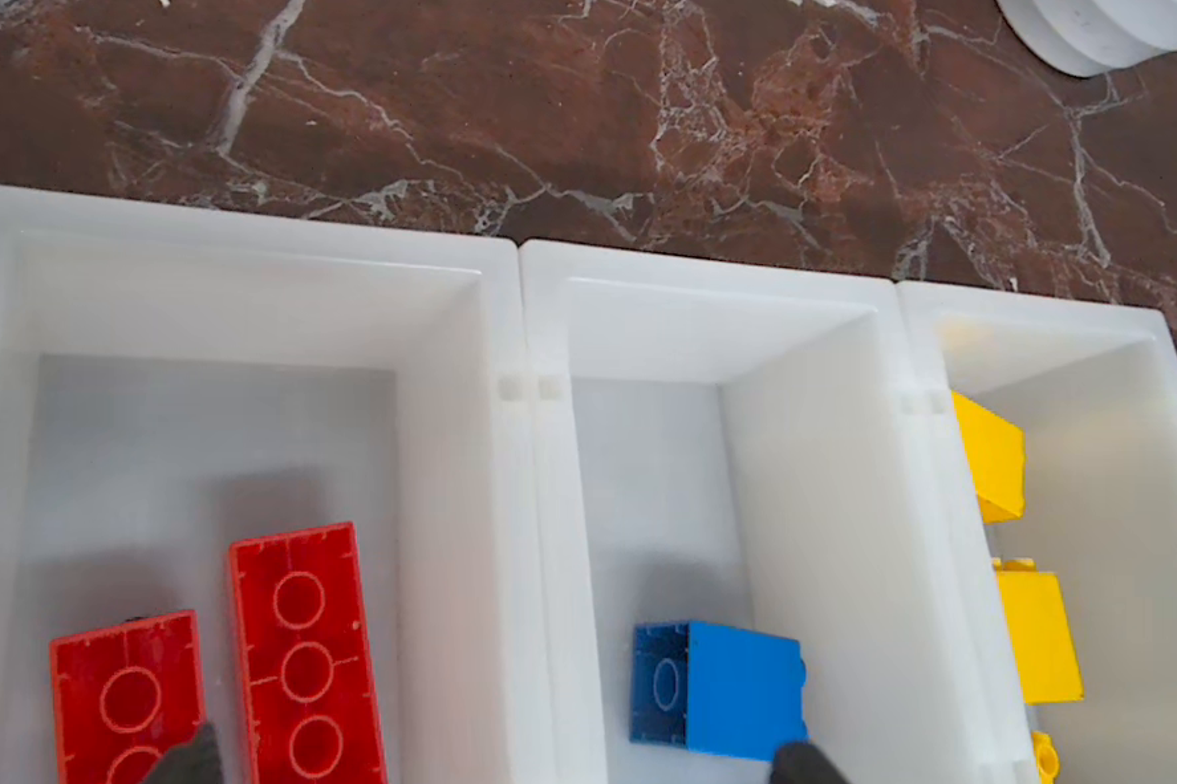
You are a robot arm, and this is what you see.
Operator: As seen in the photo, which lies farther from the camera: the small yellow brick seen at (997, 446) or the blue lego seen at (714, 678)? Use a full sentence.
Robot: Of the two, the small yellow brick seen at (997, 446) and the blue lego seen at (714, 678), the farther is the small yellow brick.
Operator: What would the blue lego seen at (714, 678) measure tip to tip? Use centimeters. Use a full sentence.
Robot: From one end to the other, the blue lego seen at (714, 678) is roughly 4.9 cm.
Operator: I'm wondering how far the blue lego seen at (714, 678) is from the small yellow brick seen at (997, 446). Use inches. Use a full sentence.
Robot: The 3D distance between the small yellow brick seen at (997, 446) and the blue lego seen at (714, 678) comes to 5.8 in.
